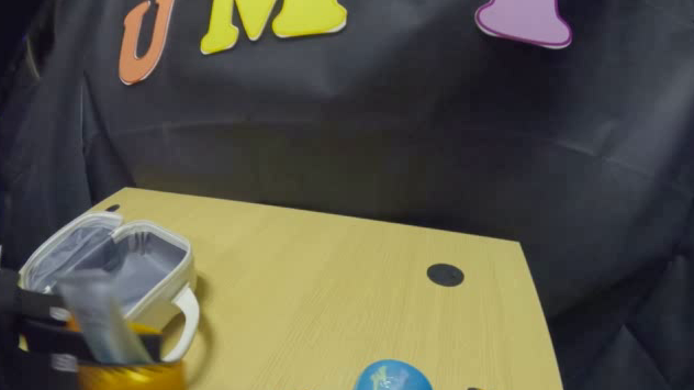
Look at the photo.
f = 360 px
Tell me the distance between the surface at (627, 187) and the surface at (657, 285). A rough figure will do. Answer in a sentence. The surface at (627, 187) and the surface at (657, 285) sit about 31 cm from each other.
Tell me the distance between the surface at (588, 46) and the surface at (182, 212). A rough figure will do. Answer in a sentence. The surface at (588, 46) and the surface at (182, 212) sit about 87 cm from each other.
Tell me the distance between the surface at (517, 343) and the surface at (512, 64). A rough figure will do. Answer in a sentence. The surface at (517, 343) and the surface at (512, 64) sit about 49 cm from each other.
